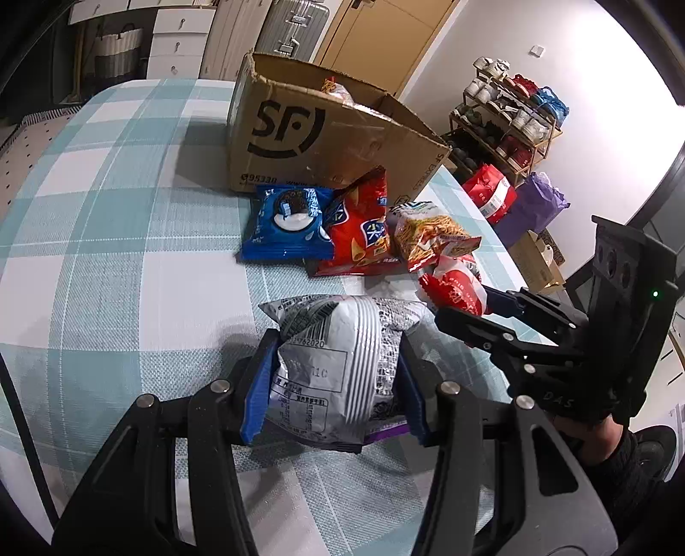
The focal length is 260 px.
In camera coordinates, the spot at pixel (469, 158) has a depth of 144.4 centimeters.
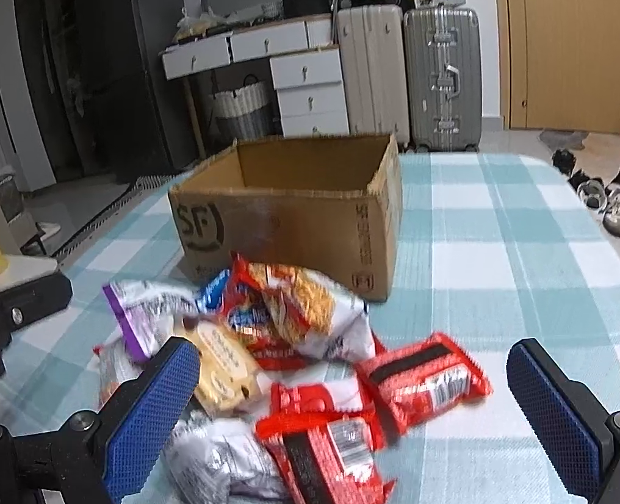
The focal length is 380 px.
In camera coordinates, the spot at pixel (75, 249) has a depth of 161.7 centimeters.
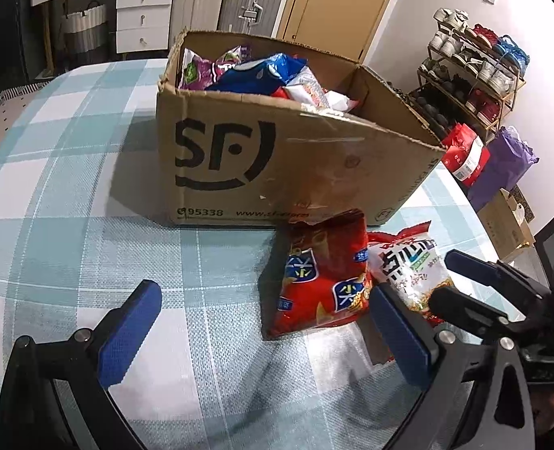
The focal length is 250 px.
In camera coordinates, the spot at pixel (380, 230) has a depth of 23.2 centimeters.
